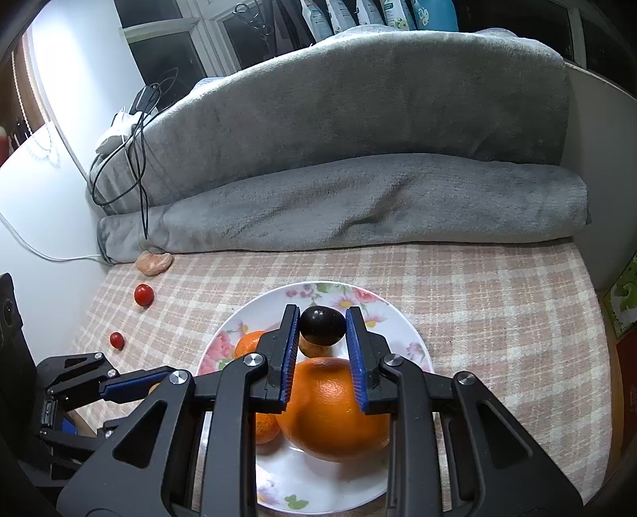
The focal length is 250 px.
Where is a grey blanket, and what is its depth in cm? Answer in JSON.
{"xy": [390, 198], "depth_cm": 22.3}
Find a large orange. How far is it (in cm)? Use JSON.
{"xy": [323, 420], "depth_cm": 9.8}
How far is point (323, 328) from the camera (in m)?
0.110
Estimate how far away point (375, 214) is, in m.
0.235
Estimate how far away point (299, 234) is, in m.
0.265
